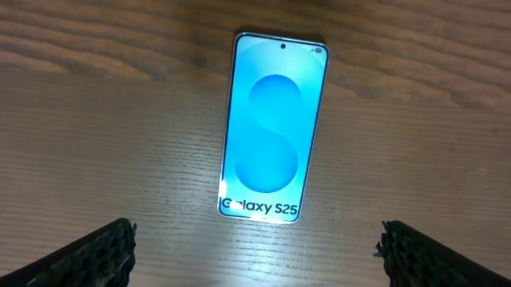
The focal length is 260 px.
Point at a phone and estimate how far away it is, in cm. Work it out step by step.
Position in the image: (279, 63)
Edge pixels: (257, 220), (283, 38)
Apparent size = √((283 - 257)² + (220 - 38)²) = 184 px
Actual size ≈ 14.6 cm
Depth = focal length · actual size / apparent size = 260 · 14.6 / 184 = 20.6 cm
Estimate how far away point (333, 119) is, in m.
0.21
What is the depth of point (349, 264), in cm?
24.7
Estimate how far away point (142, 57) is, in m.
0.19
